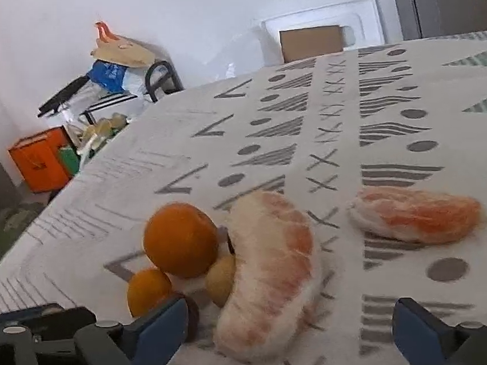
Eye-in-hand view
How wide does the peeled pomelo wedge at (277,250) measure? (in mm)
38 millimetres or so.
